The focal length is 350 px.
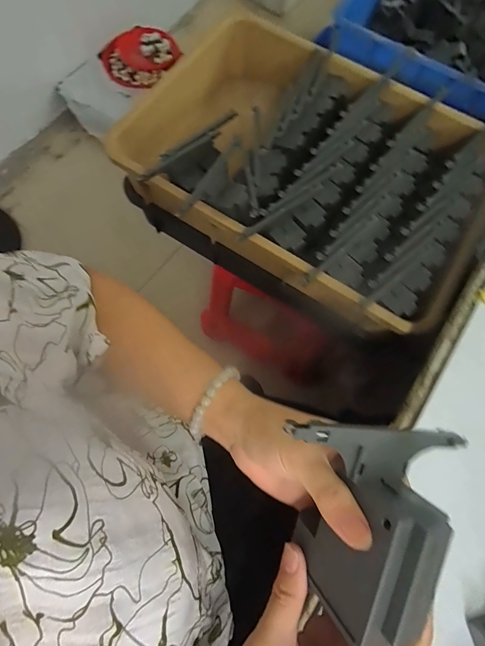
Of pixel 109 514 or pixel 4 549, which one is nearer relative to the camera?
pixel 4 549

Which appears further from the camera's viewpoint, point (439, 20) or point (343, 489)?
point (439, 20)

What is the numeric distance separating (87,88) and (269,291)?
1.352 meters

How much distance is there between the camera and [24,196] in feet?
4.622

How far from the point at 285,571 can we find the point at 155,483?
9.6 centimetres

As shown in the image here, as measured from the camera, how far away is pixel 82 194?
4.813ft

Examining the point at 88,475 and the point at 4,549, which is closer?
the point at 4,549

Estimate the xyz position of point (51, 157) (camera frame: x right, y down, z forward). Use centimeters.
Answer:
(-76.7, -67.3, 141.2)

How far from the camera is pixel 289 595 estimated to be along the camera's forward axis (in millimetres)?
209

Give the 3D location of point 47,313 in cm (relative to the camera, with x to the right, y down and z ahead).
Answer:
(-11.6, -0.6, 20.9)

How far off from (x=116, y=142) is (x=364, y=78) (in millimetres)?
405

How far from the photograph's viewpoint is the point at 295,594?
20.9cm

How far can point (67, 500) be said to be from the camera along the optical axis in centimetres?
15.8

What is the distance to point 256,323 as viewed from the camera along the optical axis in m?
1.210

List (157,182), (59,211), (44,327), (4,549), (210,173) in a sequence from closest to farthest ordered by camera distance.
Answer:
(4,549) → (44,327) → (210,173) → (157,182) → (59,211)

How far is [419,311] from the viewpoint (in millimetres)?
443

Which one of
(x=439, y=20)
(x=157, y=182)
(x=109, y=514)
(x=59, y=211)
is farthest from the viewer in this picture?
(x=59, y=211)

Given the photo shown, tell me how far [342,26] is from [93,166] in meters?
1.148

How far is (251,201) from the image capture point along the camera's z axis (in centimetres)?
45.9

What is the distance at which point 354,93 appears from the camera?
0.559 m

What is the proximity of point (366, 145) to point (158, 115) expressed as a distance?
1.109ft

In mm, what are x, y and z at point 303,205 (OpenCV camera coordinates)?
(88, -169, 498)

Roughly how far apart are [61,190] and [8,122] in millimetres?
335
